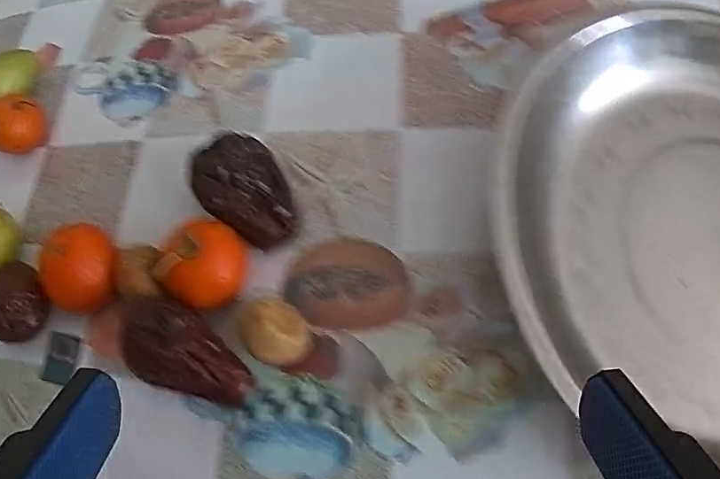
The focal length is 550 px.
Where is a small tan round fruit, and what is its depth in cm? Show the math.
Pixel: (277, 335)
Edges: (258, 298), (291, 365)
Apparent span = √((291 − 258)² + (365 − 298)²) = 75 px
Physical span ≈ 2.7 cm
Depth = focal length × physical span ÷ apparent span = 550 × 2.7 ÷ 75 = 19.8 cm
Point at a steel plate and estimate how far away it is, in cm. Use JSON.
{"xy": [705, 222], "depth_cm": 20.4}
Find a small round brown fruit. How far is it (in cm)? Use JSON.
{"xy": [11, 295], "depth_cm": 20.2}
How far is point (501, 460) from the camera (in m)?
0.176
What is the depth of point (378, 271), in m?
0.216
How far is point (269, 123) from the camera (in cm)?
25.6
